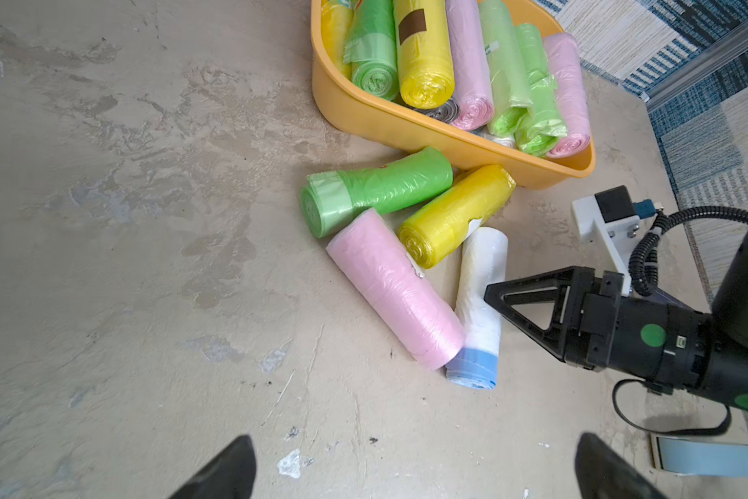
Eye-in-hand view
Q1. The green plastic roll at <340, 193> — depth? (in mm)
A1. 264 millimeters

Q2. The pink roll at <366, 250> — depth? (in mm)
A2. 261 millimeters

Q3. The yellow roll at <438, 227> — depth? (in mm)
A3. 298 millimeters

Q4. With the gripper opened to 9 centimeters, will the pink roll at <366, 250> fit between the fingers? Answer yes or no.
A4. Yes

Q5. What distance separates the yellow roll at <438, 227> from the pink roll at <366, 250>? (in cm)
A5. 7.3 centimeters

